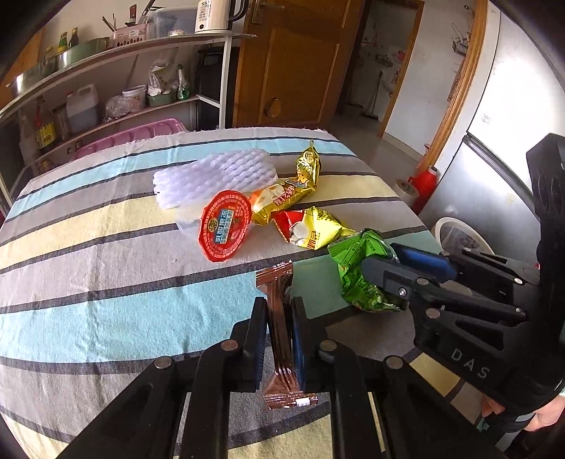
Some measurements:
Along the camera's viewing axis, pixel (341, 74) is 41 inches out.
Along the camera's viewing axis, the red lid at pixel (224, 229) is 5 inches out.
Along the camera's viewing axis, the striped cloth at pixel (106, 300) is 4 inches out.
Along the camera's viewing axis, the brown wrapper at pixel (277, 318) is 4 inches out.
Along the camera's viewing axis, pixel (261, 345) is 3 inches out.
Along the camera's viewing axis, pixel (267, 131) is 12 inches out.
